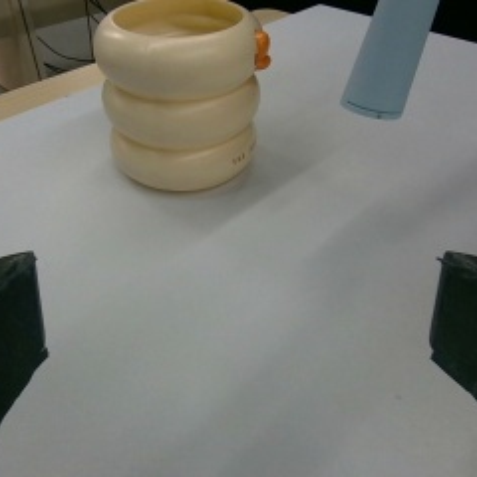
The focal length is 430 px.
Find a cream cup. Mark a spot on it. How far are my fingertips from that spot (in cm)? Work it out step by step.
Where the fingertips would meet: at (239, 267), depth ≈ 11.4 cm
Cream cup: at (185, 94), depth ≈ 24.0 cm
Ahead = object depth − fingertip depth = 24.0 − 11.4 = 12.6 cm
Right of the fingertips ≈ -1.9 cm
Down from the fingertips ≈ -8.8 cm
Total distance = √(ahead² + right² + down²) = √(12.6² + (-1.9)² + (-8.8)²) = 15.5 cm
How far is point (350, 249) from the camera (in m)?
0.26
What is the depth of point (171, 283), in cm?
23.9
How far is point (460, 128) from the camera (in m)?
0.35
